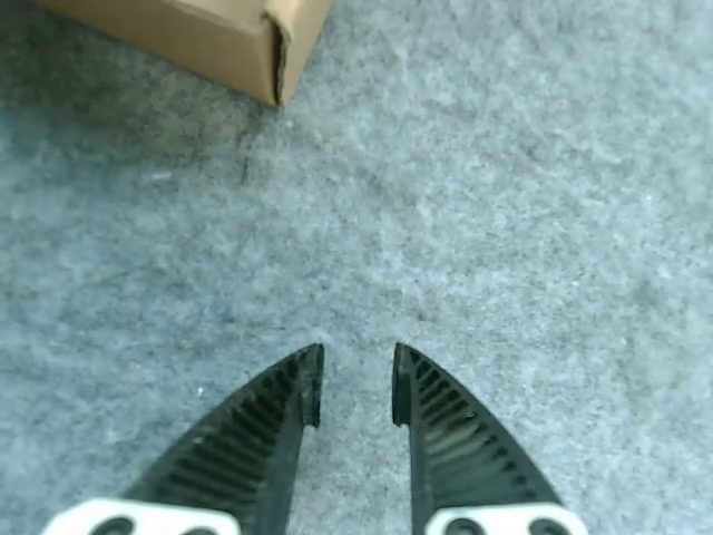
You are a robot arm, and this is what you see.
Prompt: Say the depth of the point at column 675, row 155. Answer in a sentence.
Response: Relative to the camera, the point at column 675, row 155 sits at a depth of 15.4 centimetres.

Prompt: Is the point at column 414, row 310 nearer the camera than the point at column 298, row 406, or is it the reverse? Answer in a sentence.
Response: Between the point at column 414, row 310 and the point at column 298, row 406, the lens is nearest to the point at column 298, row 406.

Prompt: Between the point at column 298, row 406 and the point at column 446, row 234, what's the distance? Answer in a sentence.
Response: The distance of the point at column 298, row 406 from the point at column 446, row 234 is about 6.5 centimetres.

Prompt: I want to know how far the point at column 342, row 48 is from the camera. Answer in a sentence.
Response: In this image, the depth of the point at column 342, row 48 is roughly 14.2 centimetres.

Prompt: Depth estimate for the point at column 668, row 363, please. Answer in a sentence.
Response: Judging by eye, the point at column 668, row 363 is 14.7 centimetres from the camera.

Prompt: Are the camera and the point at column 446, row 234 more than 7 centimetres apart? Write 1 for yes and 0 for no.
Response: 1

